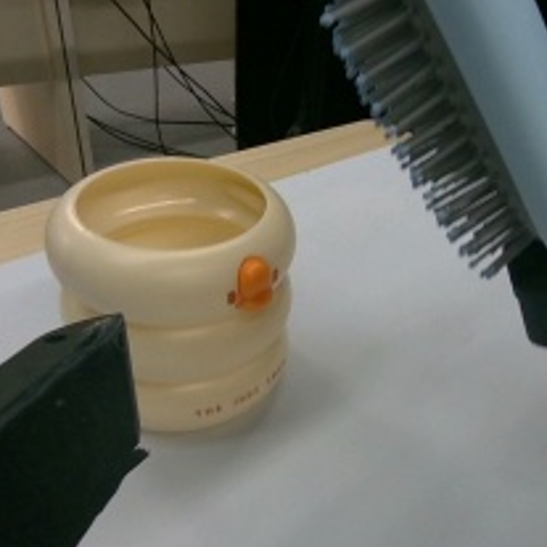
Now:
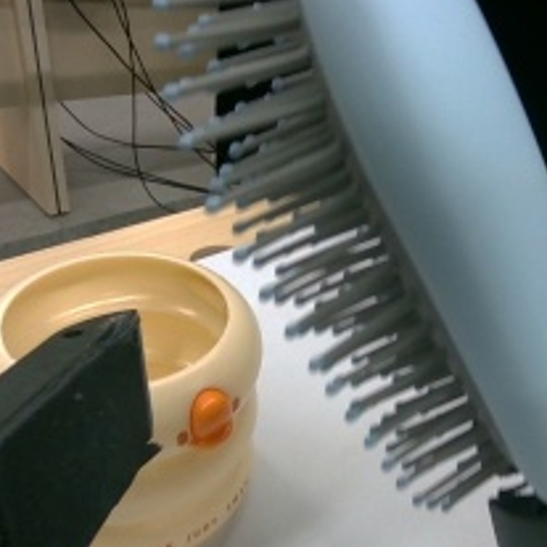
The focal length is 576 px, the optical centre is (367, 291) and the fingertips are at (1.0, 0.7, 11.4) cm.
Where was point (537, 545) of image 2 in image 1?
out of view
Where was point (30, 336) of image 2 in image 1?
[103, 225]
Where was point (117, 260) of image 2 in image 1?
[166, 165]
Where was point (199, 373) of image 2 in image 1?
[242, 246]
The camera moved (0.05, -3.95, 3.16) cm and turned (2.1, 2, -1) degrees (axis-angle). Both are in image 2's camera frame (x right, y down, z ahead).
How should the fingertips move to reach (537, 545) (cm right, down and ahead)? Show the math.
Same point in image 1: out of view, so can't triangulate
Depth by eye ≈ 12.7 cm
Right of the camera = (x - centre x) × depth / focal length = (537 - 367) × 12.7 / 576 = 3.7 cm
Down from the camera = (y - centre y) × depth / focal length = (545 - 291) × 12.7 / 576 = 5.6 cm
From the fingertips = (right, down, depth) - fingertips = (3.7, 5.6, 12.7) - (1.0, 0.7, 11.4) = (2.7, 4.9, 1.3) cm
Between the fingers? no
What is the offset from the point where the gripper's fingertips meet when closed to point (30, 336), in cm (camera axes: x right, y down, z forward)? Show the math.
Same point in image 1: (103, 225)
Lens distortion: small
Without the rotation = (103, 225) rotated by (-2.1, -2, 1) degrees = (80, 241)
Parallax in y = 241 - 336 = -95 px
Pixels from centre = 241 - 291 = -50 px
Depth = (focal length × move down - pixels from centre × move ahead) / parallax = (576 × (-3.95) - (-50) × 3.16) / (-95) = (-2275.2 - (-158)) / (-95) = -2117.2 / (-95) = 22.3 cm
Right of the camera ≈ -13.2 cm
Down from the camera ≈ 1.8 cm
From the fingertips = (right, down, depth) - fingertips = (-13.2, 1.8, 22.3) - (1.0, 0.7, 11.4) = (-14.2, 1.1, 10.9) cm
Between the fingers? no
